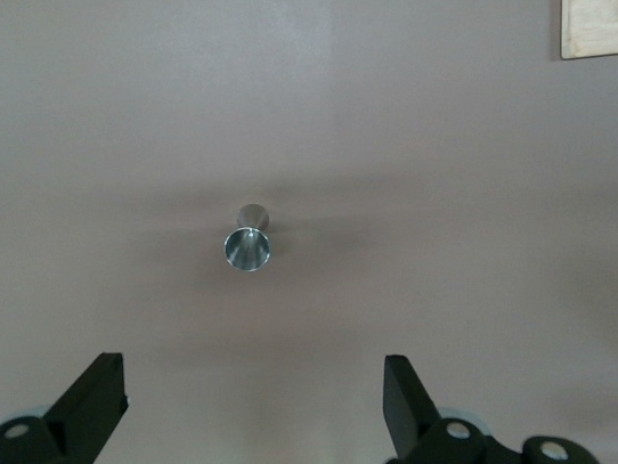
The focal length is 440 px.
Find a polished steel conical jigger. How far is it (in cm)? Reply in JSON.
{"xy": [246, 246], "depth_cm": 46.2}
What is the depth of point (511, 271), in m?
0.596
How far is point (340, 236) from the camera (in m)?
0.577
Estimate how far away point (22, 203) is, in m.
0.554
